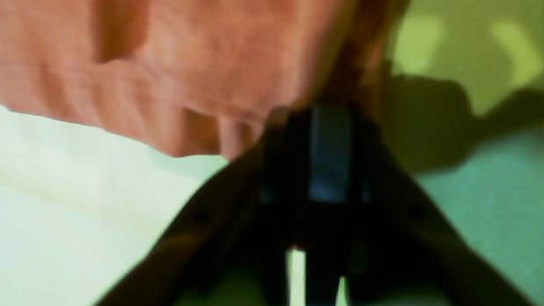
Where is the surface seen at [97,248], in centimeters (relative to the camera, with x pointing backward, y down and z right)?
(-22.3, 4.4, -8.0)

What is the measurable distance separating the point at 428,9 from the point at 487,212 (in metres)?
0.057

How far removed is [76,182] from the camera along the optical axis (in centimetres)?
20.7

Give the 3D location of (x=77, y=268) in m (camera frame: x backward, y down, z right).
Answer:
(-0.239, 0.058, -0.095)

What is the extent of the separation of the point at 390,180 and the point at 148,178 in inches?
4.51

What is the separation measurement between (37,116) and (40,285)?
0.114m

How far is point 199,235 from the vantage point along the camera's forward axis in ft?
0.275

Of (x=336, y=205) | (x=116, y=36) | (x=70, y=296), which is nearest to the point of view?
(x=336, y=205)

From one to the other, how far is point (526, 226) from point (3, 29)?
0.189 m

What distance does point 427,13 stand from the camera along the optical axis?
0.368 ft

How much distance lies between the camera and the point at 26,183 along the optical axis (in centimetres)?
22.5

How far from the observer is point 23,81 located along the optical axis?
192 mm

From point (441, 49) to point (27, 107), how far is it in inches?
6.36

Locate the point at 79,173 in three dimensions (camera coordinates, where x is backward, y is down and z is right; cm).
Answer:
(-20.4, 0.9, -7.9)

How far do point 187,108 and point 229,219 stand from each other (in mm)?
77

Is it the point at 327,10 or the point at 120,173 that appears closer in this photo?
the point at 327,10

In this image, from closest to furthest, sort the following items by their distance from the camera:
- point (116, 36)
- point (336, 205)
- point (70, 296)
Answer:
point (336, 205), point (116, 36), point (70, 296)

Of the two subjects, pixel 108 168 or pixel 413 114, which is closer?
pixel 413 114

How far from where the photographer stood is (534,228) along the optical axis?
0.121 metres

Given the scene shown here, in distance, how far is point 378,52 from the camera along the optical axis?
4.74 inches

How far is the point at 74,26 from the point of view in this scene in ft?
0.542

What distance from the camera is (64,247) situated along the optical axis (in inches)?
9.29

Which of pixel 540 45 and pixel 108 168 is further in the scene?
pixel 108 168
